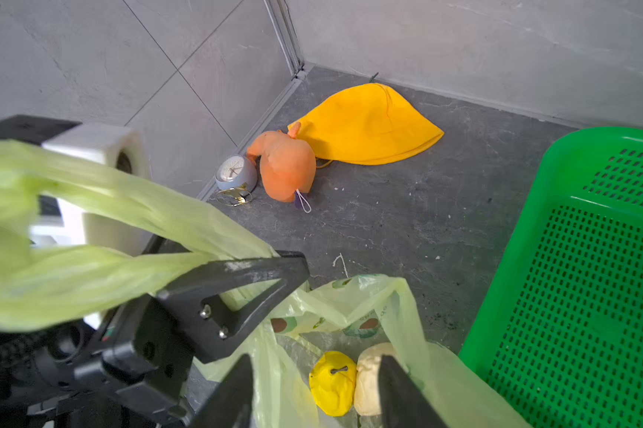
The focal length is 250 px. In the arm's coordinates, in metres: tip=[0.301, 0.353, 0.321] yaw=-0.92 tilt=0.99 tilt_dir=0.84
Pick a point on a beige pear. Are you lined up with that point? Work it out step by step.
Beige pear: pixel (368, 380)
Going straight down, the gripper lands at: (381, 369)
Gap right in the image ≈ -0.008 m
Gap up in the image ≈ -0.011 m
Image right, in the arm's axes = (cos(yaw), sin(yaw)) = (cos(-0.92), sin(-0.92)) = (0.606, -0.796)
Image up, in the arm's axes = (-sin(yaw), cos(yaw)) = (0.796, 0.606)
Move = gap right × image right + gap up × image up = -0.008 × (0.606, -0.796) + (-0.011) × (0.796, 0.606) = (-0.014, 0.000) m
Goal = tip + move = (0.301, 0.353) + (-0.014, 0.000) = (0.287, 0.353) m
Length of the move = √((-0.014)² + 0.000²) = 0.014 m
Lined up (within 0.02 m)? 0.014 < 0.02, so yes
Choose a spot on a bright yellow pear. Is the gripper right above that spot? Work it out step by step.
Bright yellow pear: pixel (332, 384)
Going straight down, the gripper lands at: (381, 369)
Gap right in the image ≈ -0.049 m
Gap up in the image ≈ -0.015 m
Image right, in the arm's axes = (cos(yaw), sin(yaw)) = (cos(-0.92), sin(-0.92)) = (0.606, -0.796)
Image up, in the arm's axes = (-sin(yaw), cos(yaw)) = (0.796, 0.606)
Move = gap right × image right + gap up × image up = -0.049 × (0.606, -0.796) + (-0.015) × (0.796, 0.606) = (-0.042, 0.030) m
Goal = tip + move = (0.301, 0.353) + (-0.042, 0.030) = (0.259, 0.383) m
Length of the move = √((-0.042)² + 0.030²) = 0.052 m
Lined up (within 0.02 m)? 0.052 ≥ 0.02, so no
